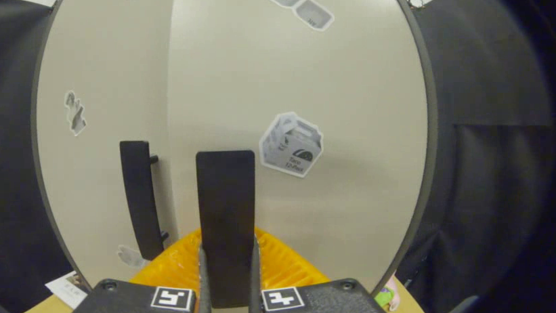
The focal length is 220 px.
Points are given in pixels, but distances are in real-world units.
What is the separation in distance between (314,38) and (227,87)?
9.6cm

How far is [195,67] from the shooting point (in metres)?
0.161

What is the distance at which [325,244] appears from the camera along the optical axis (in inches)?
8.33

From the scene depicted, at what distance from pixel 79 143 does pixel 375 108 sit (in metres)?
0.331

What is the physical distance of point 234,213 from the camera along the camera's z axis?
12.7 cm

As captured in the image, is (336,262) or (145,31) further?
(336,262)

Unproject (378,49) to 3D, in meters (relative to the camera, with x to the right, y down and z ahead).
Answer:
(0.110, -0.117, 0.177)

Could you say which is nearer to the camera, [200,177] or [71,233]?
[200,177]

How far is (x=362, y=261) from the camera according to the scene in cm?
22.9

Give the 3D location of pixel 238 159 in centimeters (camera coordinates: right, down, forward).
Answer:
(-2.4, 0.2, 13.2)

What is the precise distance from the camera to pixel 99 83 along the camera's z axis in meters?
0.168

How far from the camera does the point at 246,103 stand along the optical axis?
174 mm

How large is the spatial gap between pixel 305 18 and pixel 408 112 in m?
0.145

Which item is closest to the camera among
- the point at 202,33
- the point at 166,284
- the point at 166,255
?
the point at 166,284

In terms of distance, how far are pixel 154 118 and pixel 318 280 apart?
0.664ft

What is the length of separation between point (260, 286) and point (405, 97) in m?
0.221

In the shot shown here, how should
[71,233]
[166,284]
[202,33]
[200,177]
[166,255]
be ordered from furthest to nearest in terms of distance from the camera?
[71,233] > [202,33] > [200,177] > [166,255] > [166,284]

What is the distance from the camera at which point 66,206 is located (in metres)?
0.191

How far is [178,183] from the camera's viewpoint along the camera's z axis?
174 mm

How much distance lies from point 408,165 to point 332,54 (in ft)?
0.489

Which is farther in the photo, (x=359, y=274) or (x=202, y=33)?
(x=359, y=274)

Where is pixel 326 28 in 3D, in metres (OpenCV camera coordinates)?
(0.054, -0.133, 0.168)

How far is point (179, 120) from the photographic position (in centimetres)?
16.9
